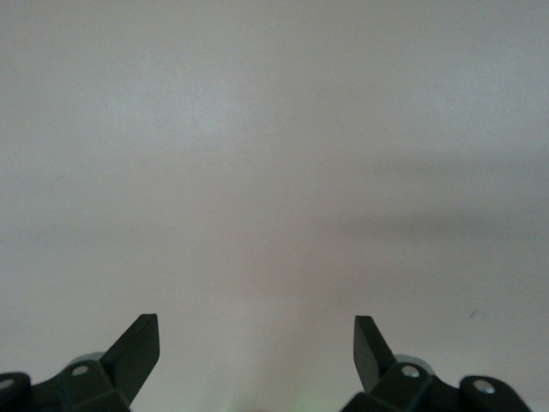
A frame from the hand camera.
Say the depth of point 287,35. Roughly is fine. 51 centimeters.
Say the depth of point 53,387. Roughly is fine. 10 centimeters.
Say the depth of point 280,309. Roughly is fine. 62 centimeters.
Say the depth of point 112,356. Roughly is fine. 11 centimeters.
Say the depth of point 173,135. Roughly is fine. 55 centimeters.
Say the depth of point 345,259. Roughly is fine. 59 centimeters.
